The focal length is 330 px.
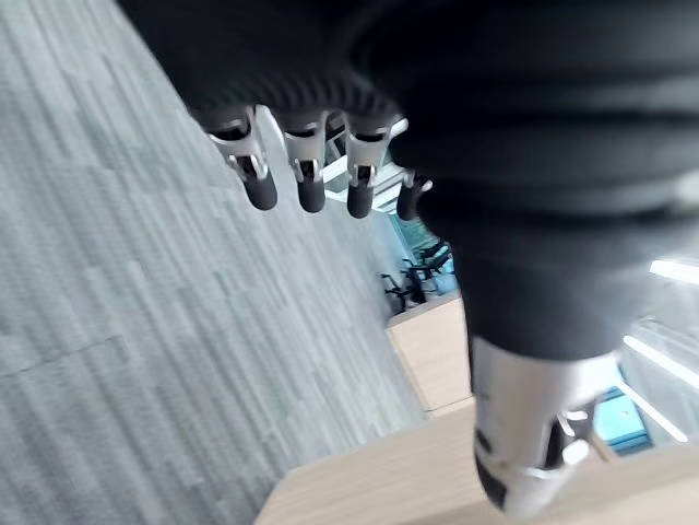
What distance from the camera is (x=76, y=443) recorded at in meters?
0.573

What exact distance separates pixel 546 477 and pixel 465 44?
112 millimetres

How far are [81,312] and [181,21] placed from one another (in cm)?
81.6

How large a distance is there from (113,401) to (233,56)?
801mm

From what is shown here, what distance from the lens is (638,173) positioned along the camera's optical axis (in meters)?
0.046

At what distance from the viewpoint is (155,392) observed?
74.3 cm

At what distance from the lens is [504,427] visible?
3.74 inches

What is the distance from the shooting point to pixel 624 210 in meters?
0.049

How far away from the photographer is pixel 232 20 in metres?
0.063

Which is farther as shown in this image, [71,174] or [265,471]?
[265,471]

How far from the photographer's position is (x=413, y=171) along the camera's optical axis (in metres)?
0.066

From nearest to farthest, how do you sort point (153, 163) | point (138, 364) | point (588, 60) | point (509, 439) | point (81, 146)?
point (588, 60) < point (509, 439) < point (138, 364) < point (81, 146) < point (153, 163)

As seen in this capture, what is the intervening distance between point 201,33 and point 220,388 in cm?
100.1

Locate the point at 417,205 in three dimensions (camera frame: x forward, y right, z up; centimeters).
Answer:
(6.9, 1.3, 1.4)

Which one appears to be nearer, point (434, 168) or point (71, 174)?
point (434, 168)

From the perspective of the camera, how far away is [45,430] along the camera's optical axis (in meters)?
0.540

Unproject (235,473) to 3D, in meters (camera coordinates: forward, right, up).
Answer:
(0.849, -0.314, -0.518)

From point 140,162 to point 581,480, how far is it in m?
1.329

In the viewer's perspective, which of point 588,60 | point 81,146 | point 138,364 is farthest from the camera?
point 81,146

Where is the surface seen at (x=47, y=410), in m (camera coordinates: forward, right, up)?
(0.554, -0.524, -0.236)

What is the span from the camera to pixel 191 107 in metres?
0.090

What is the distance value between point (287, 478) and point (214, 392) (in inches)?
12.34

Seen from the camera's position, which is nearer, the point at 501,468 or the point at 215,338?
the point at 501,468
